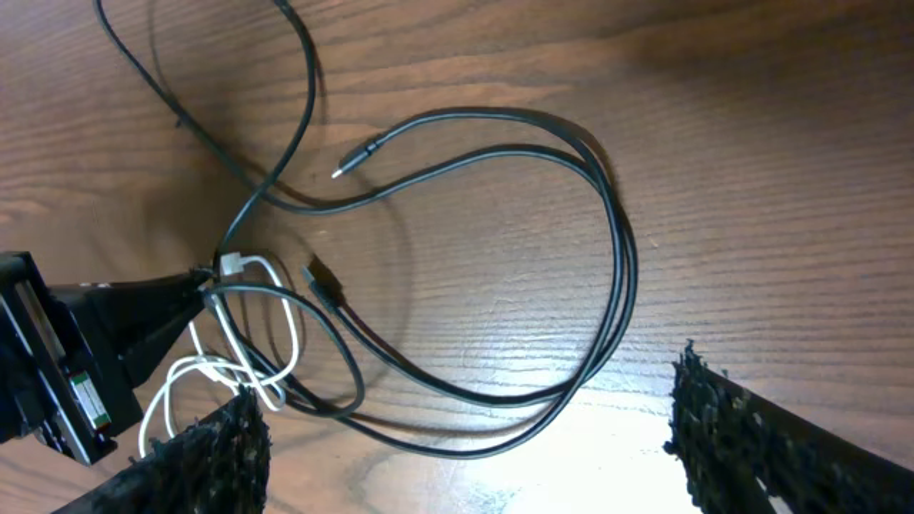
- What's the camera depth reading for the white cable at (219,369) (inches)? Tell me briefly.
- 13.3 in or so.
